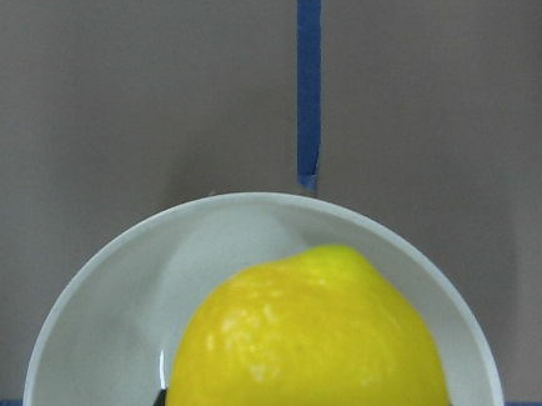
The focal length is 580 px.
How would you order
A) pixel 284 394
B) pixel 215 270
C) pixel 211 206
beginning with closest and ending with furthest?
1. pixel 284 394
2. pixel 211 206
3. pixel 215 270

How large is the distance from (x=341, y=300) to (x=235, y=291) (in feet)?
0.094

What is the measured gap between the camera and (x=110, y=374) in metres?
0.221

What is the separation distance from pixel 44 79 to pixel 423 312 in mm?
184

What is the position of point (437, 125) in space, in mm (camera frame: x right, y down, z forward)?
(69, -32, 244)

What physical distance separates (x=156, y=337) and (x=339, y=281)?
0.104m

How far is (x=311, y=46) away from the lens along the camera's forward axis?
9.57 inches

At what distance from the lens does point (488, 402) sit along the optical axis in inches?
7.14

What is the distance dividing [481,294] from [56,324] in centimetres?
17.2

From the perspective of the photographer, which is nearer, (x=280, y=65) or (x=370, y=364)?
(x=370, y=364)

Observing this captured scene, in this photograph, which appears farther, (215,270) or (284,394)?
(215,270)

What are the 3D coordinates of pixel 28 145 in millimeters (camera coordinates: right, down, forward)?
(-109, -26, 256)

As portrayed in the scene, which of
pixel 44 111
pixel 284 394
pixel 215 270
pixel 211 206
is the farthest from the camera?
pixel 44 111

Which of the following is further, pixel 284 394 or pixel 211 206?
pixel 211 206

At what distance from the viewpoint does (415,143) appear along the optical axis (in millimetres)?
245

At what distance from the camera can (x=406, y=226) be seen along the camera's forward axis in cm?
24.8

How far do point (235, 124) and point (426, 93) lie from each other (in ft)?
0.265

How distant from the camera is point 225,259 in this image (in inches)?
9.02

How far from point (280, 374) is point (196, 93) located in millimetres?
143

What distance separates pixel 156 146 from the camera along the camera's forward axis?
25.2cm

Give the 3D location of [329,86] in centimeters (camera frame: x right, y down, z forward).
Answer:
(2.4, -4.9, 24.4)

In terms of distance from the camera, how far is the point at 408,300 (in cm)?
19.2

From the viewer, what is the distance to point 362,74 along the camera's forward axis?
0.799ft
